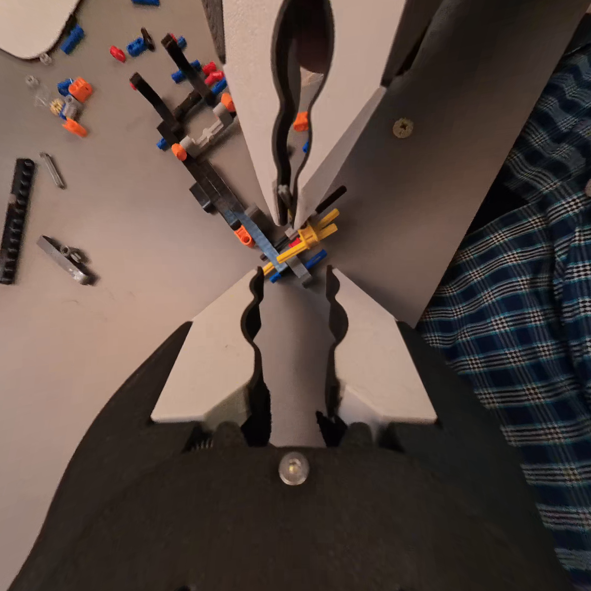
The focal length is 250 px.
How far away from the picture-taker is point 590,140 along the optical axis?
0.545ft

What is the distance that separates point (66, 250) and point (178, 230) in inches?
3.53

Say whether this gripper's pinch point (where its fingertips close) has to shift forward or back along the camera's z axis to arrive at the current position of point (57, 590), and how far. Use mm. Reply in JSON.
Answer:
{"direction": "back", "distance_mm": 116}

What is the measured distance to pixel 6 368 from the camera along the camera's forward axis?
0.647 feet

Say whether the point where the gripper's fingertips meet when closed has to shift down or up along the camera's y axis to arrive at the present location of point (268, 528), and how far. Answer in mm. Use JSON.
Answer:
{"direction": "down", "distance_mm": 55}

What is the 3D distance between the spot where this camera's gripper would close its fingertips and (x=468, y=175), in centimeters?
12.9

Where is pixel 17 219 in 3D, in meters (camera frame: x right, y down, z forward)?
(-0.223, -0.061, 0.199)

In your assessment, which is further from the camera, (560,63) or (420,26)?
(560,63)

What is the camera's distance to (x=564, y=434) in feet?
0.43

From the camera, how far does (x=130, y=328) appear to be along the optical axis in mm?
186

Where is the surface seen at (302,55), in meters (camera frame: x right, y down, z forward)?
(0.003, -0.114, 0.118)

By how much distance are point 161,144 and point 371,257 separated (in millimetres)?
176

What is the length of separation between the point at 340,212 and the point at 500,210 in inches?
4.77

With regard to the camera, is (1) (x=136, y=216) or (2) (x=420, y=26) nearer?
(2) (x=420, y=26)

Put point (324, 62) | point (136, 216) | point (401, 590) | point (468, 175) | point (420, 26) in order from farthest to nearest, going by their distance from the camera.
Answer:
point (136, 216)
point (468, 175)
point (324, 62)
point (420, 26)
point (401, 590)

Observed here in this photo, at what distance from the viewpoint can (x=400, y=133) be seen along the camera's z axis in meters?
0.17

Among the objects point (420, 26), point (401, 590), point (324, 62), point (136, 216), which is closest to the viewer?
point (401, 590)

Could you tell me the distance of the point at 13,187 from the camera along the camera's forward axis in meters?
0.20

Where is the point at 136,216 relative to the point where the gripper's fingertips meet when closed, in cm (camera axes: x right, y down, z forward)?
(-12.3, -4.6, 3.9)

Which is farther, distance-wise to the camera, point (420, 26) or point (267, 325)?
point (267, 325)

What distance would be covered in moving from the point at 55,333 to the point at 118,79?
20.9 centimetres

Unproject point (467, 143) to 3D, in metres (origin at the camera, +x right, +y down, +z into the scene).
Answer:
(0.113, -0.100, 0.163)

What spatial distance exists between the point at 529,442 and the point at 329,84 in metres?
0.20

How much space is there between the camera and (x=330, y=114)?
0.09 meters

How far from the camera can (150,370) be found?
7.4 centimetres

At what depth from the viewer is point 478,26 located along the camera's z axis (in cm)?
16.6
